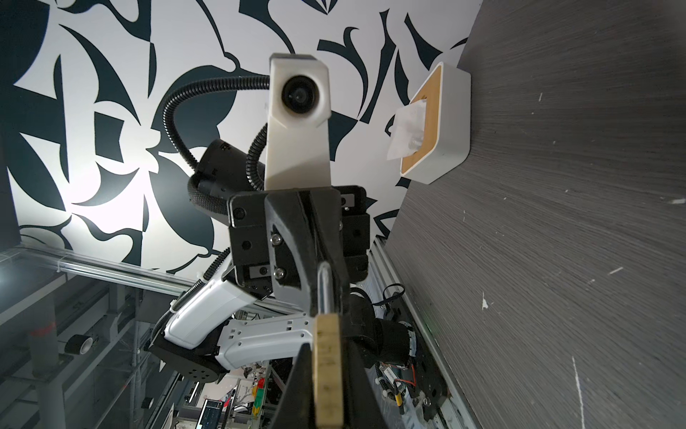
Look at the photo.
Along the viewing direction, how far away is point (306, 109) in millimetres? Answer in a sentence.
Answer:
The distance from the camera to point (306, 109) comes out to 143 mm.
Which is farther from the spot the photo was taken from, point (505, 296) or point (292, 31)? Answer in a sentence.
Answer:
Of point (505, 296) and point (292, 31), the more distant from the viewpoint is point (292, 31).
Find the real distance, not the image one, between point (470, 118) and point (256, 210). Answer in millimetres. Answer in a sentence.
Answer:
The actual distance between point (470, 118) and point (256, 210) is close to 415 mm.
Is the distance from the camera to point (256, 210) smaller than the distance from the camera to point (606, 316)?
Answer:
Yes
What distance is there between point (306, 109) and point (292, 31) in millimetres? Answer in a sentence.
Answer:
The straight-line distance between point (306, 109) and point (292, 31) is 491 mm.
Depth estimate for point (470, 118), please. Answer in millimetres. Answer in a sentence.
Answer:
The distance between the lens and point (470, 118) is 408 mm.
